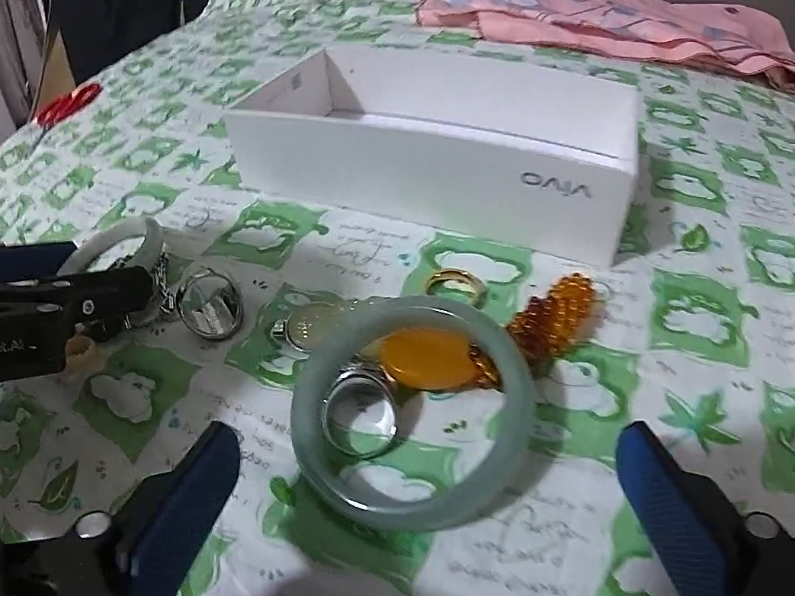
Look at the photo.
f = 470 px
<question>how long is the amber pendant actually, not in the image
Round it. Tell me briefly.</question>
<answer>About 0.03 m.</answer>
<question>How far from the open white box seen at column 447, row 158 is the amber pendant seen at column 427, row 360? Round it. Tell me briefly.</question>
<answer>That's roughly 0.08 m.</answer>
<question>Any idea how wide the amber pendant is? Round it. Tell me briefly.</question>
<answer>0.02 m, roughly.</answer>
<question>Can you tell me which is farther away, the open white box or the amber pendant? Tell me briefly.</question>
<answer>My answer is the open white box.</answer>
